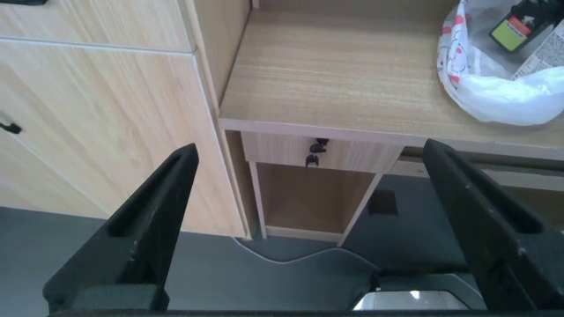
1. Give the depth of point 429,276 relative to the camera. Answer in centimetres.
Approximately 102.2 cm
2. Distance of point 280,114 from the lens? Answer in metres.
Approximately 0.470 m
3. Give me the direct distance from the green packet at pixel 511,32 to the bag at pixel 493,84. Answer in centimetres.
Approximately 16.7 cm
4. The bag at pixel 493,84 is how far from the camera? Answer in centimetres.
Approximately 43.2 cm
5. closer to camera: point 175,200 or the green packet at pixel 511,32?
Point 175,200
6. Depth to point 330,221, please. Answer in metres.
Approximately 0.997 m
